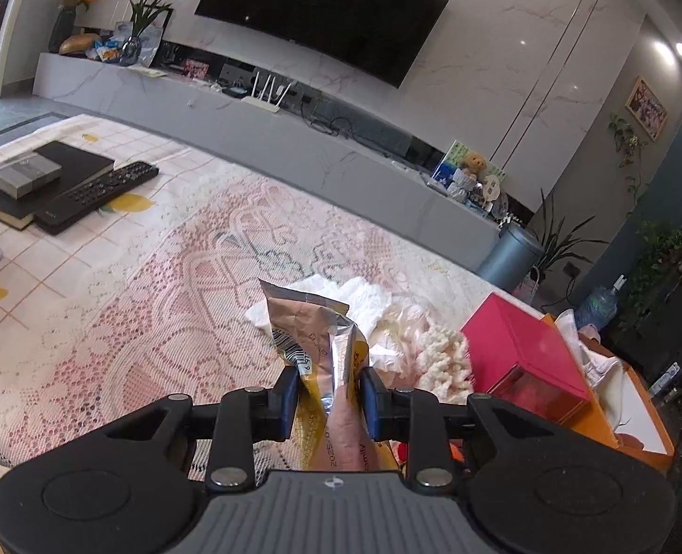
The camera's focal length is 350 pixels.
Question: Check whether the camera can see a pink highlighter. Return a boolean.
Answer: False

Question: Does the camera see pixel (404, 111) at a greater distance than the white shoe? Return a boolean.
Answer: I don't see a white shoe.

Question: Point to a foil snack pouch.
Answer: (317, 335)

